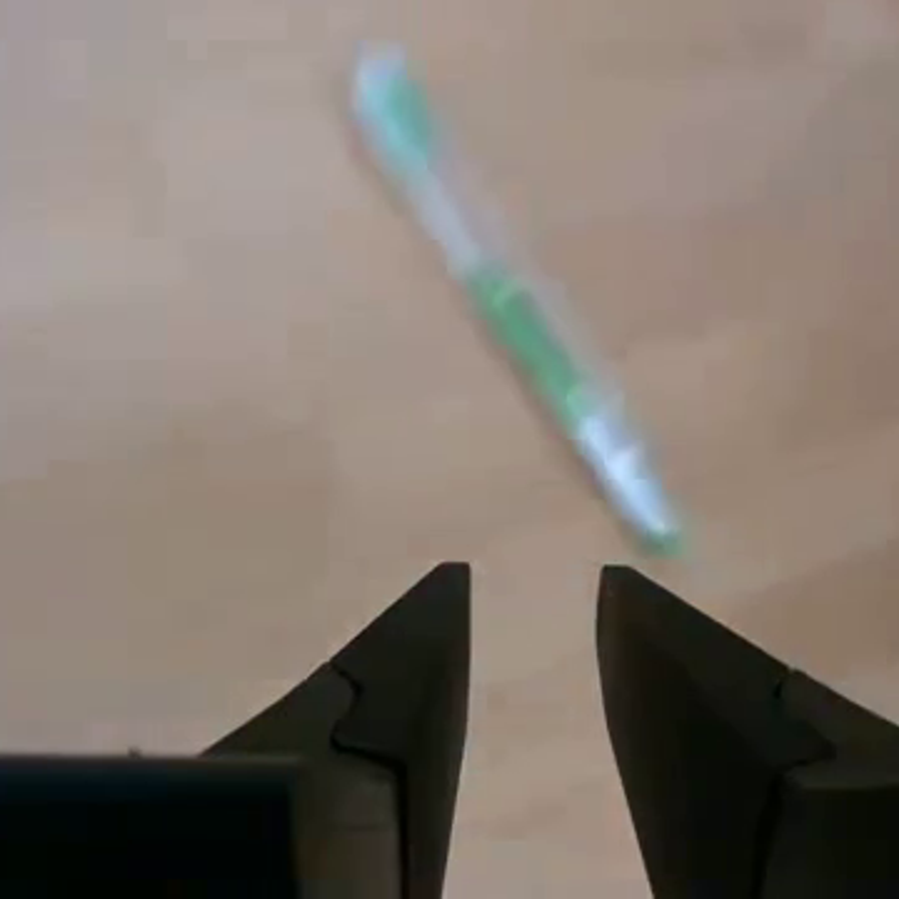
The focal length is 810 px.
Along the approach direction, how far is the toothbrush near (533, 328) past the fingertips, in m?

0.169 m.

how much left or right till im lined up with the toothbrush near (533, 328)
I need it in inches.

0.6 in to the right.

